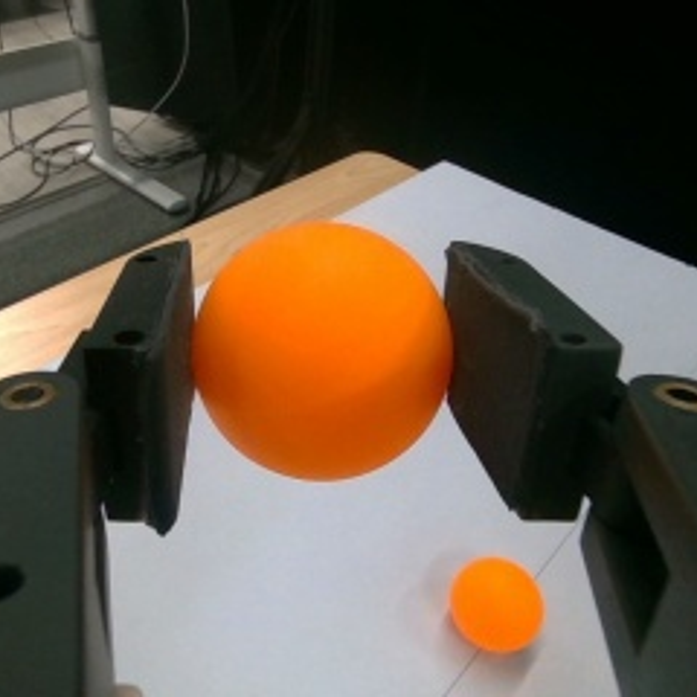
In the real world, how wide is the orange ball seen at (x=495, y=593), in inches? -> About 1.5 inches
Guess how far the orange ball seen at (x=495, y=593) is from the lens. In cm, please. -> About 27.2 centimeters
